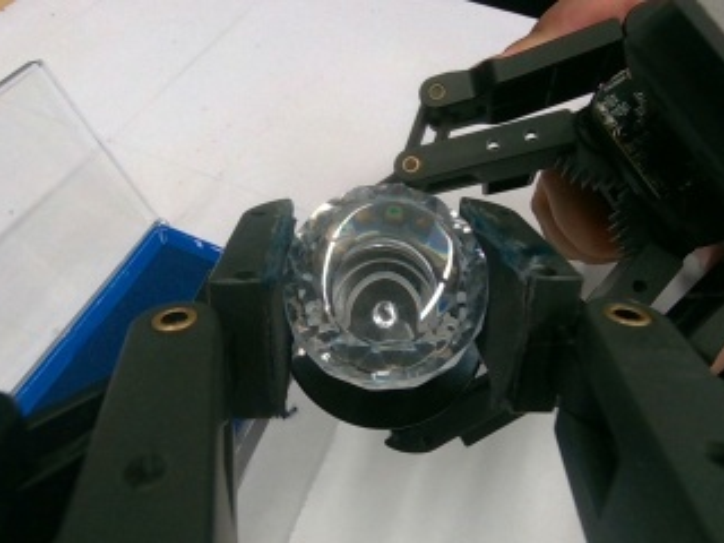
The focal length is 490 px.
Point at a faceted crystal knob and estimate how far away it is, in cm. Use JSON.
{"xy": [385, 281], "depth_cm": 9.5}
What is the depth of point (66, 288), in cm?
23.1
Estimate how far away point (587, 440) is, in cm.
7.4
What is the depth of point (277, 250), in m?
0.091
